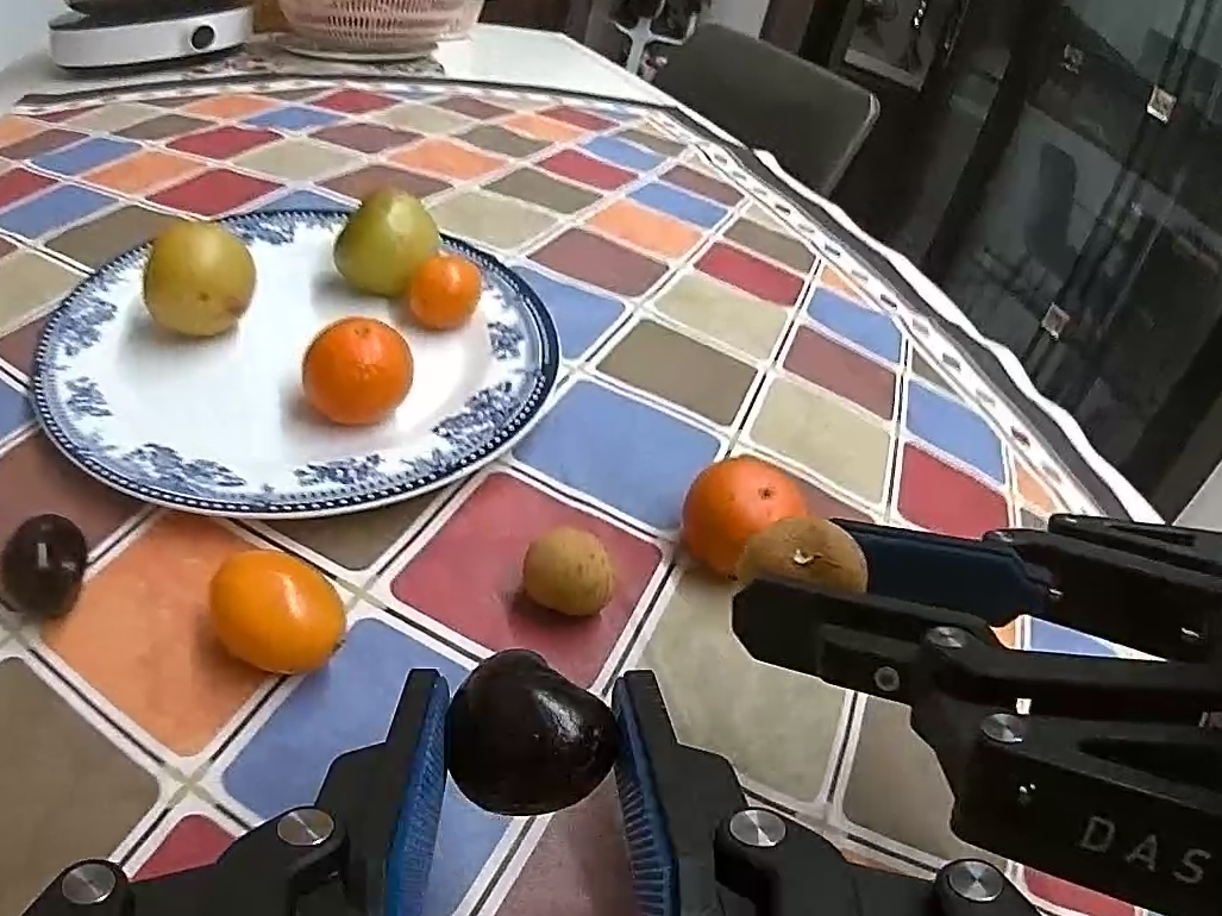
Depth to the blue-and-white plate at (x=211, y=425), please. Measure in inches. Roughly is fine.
About 10 inches
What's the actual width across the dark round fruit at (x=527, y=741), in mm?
About 27 millimetres
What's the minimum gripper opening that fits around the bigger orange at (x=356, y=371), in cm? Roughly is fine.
About 4 centimetres
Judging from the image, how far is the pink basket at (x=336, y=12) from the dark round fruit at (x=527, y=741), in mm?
About 775 millimetres
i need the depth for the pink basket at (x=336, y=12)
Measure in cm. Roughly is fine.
About 62 centimetres
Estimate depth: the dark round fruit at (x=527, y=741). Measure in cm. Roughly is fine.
About 11 centimetres
